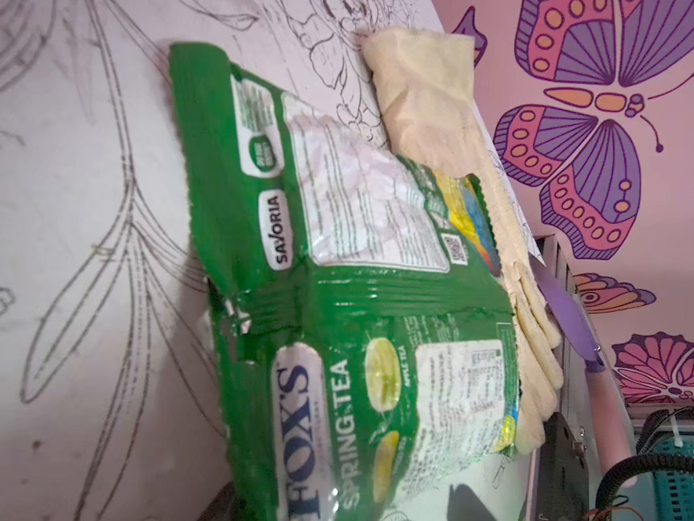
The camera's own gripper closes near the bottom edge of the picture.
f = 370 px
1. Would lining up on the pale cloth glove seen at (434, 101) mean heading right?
Yes.
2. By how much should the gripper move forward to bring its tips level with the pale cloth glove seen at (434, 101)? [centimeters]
18.7 centimeters.
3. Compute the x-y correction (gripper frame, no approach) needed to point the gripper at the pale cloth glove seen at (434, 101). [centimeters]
Right by 5.1 centimeters / up by 8.4 centimeters.
